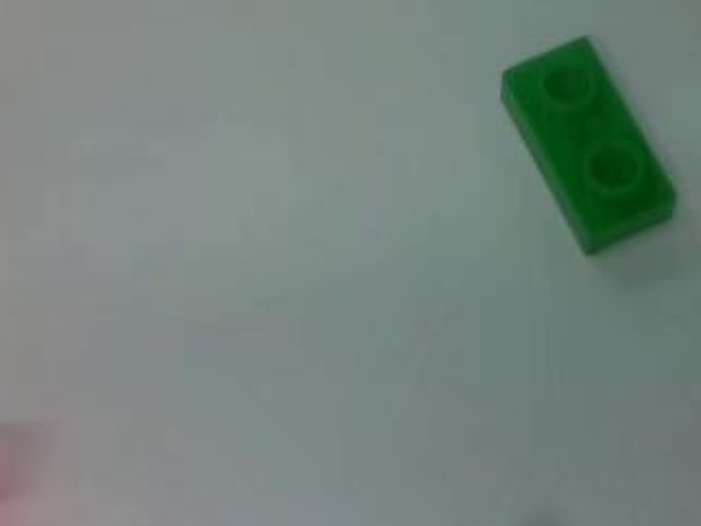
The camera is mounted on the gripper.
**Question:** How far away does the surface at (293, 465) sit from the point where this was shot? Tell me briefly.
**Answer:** Roughly 19.7cm from the viewpoint.

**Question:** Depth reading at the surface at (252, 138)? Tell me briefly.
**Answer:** The camera is 21.5cm from the surface at (252, 138).

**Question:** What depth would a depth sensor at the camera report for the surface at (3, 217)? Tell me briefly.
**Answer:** Approximately 21.4cm.

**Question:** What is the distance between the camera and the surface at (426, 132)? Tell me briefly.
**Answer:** Estimated at 21.3cm.

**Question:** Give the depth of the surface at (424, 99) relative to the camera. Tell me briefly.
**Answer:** Roughly 21.5cm from the viewpoint.

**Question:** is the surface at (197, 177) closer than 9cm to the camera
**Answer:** nope

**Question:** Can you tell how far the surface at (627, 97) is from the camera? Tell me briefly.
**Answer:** About 21.3cm from the camera.

